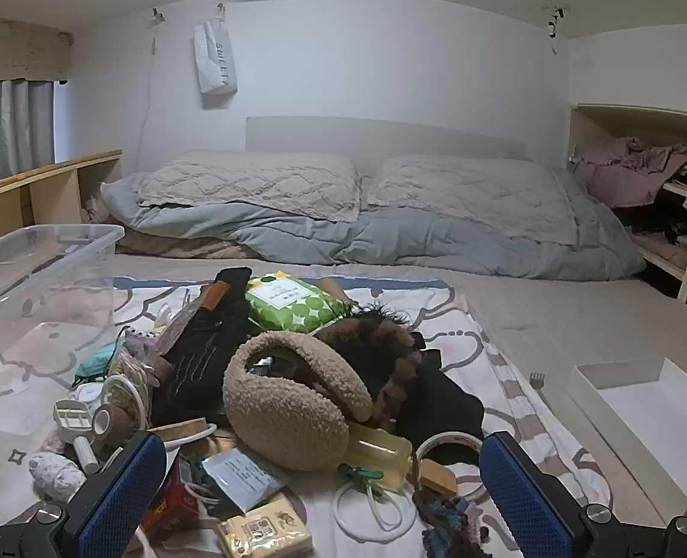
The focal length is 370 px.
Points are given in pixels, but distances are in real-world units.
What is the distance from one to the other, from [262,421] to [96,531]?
0.925 ft

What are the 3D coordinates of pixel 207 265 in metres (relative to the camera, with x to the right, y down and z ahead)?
(-0.367, -0.042, 0.964)

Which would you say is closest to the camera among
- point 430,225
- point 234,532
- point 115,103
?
point 234,532

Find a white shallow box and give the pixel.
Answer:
(670, 430)

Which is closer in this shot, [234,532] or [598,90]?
[234,532]

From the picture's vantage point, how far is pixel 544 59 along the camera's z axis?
4.107ft

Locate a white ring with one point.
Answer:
(373, 505)

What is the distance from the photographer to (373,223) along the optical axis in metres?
1.02

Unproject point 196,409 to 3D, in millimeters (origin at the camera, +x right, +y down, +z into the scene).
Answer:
(-162, 140, 365)

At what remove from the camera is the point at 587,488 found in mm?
285

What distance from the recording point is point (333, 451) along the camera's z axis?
1.057ft

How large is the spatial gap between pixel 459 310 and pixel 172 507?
1.904ft

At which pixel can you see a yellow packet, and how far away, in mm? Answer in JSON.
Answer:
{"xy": [265, 536], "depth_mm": 246}

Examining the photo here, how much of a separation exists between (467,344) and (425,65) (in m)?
1.20

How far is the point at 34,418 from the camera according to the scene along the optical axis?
358mm

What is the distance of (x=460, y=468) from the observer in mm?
356

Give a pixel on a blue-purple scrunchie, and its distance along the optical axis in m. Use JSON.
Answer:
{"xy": [460, 539], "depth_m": 0.231}

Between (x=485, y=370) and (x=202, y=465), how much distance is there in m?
0.41

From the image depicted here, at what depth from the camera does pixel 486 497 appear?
31.0 cm

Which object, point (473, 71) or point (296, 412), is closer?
point (296, 412)

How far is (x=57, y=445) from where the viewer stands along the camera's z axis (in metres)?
0.30
